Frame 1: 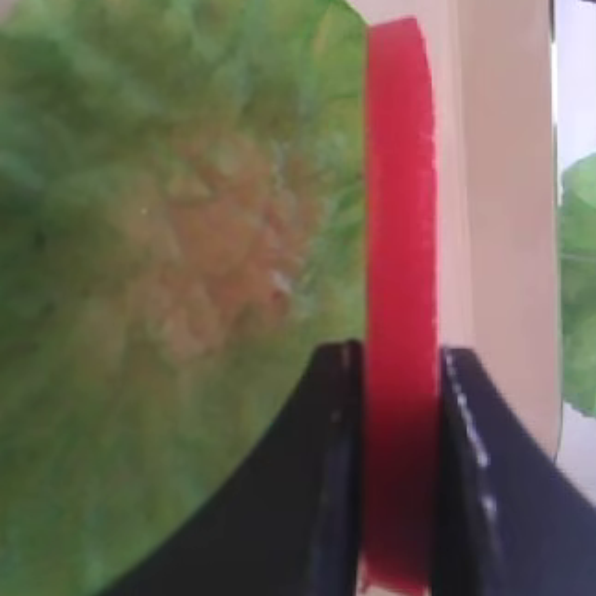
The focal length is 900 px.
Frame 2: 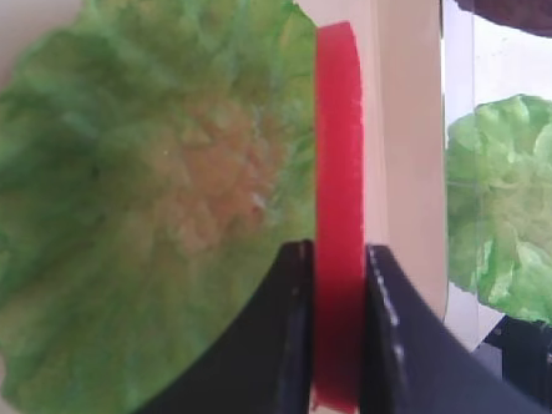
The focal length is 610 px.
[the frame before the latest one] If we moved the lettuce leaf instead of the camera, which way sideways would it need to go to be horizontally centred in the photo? right
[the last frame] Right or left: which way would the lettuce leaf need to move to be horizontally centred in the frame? right
